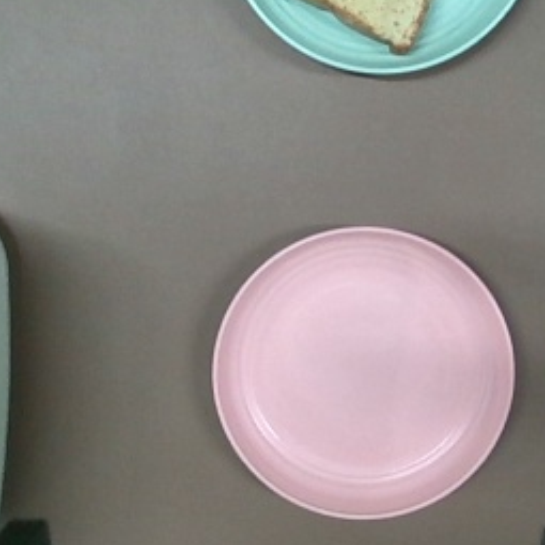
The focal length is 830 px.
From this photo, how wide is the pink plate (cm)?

19.8

